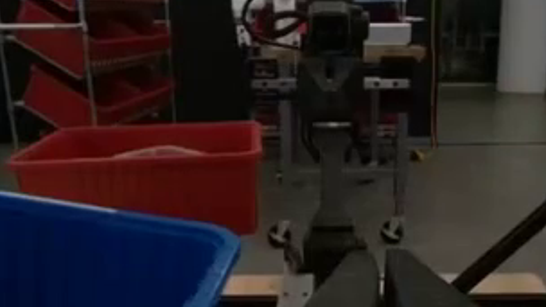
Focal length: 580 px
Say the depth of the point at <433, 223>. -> 3.075 meters.
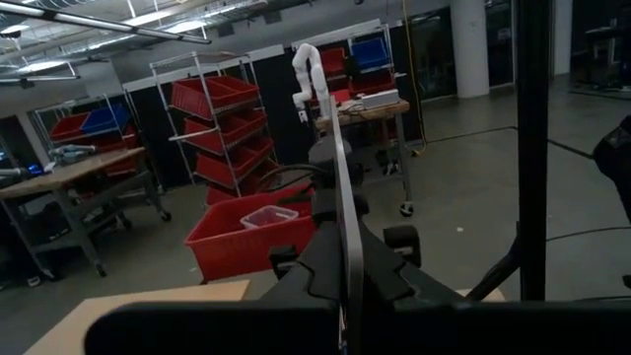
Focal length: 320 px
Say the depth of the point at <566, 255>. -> 1.907 meters.
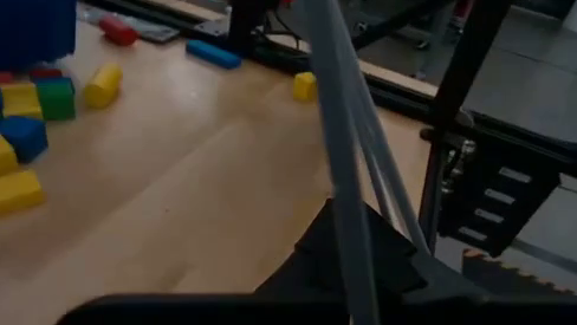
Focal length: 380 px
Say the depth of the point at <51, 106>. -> 0.414 meters.
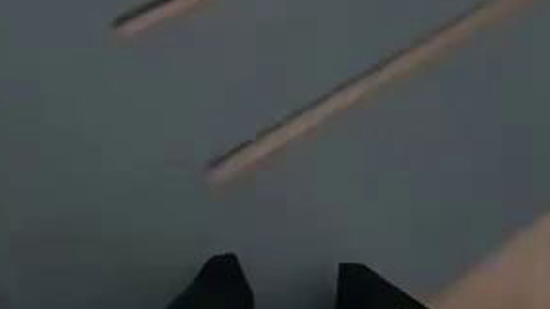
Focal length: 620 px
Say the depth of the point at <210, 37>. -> 0.120 meters.
